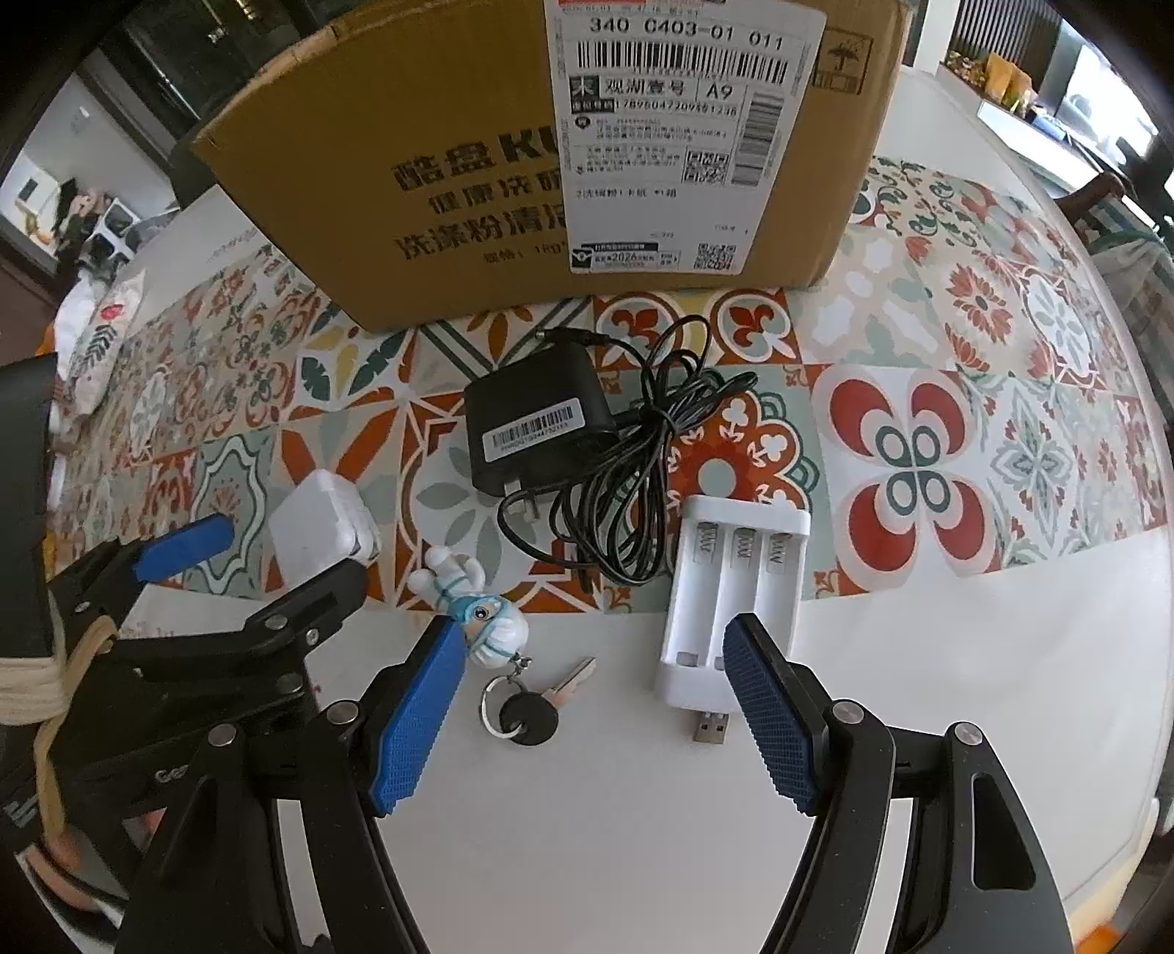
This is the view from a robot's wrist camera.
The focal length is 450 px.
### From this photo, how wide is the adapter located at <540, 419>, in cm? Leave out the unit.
5.2

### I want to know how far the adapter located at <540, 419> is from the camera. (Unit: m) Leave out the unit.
0.154

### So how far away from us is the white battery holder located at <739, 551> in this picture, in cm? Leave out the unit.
15.8

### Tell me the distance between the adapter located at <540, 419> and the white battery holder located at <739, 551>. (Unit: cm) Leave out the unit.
8.5

